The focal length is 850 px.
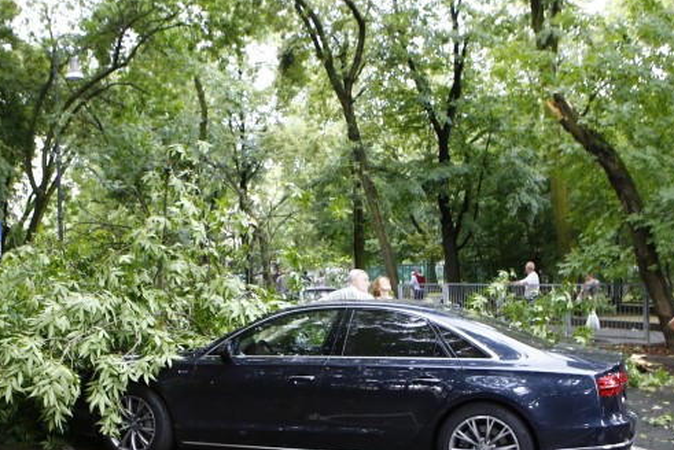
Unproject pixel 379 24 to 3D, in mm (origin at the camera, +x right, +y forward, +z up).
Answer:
(1052, 22411, 5143)

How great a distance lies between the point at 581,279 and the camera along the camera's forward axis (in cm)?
2053

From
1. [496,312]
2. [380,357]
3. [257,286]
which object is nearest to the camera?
[380,357]

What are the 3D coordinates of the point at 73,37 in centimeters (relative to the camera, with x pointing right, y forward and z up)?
(-753, 2395, 536)

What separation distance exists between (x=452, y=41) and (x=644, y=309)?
10.4 metres

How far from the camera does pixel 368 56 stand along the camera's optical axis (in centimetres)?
2373

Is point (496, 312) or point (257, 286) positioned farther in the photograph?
point (496, 312)

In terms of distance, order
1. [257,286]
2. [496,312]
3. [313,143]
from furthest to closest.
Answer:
[313,143] > [496,312] > [257,286]

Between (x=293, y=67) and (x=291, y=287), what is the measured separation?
1554 cm

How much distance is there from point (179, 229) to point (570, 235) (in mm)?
18075

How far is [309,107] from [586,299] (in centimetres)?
1533

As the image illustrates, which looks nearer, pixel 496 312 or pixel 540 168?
pixel 496 312

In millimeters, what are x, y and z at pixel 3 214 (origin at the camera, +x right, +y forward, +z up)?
(-8700, 21429, 291)

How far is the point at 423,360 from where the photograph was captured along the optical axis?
6904mm

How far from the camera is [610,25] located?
55.2 feet

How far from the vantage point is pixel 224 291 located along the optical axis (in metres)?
8.56

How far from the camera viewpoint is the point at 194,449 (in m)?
7.65

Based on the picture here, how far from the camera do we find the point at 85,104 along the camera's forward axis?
25584 mm

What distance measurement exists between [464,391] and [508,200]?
2036 centimetres

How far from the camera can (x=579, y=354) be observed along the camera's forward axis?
703 cm

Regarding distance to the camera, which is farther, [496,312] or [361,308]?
[496,312]

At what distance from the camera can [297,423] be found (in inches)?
278

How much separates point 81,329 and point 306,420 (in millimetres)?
2223
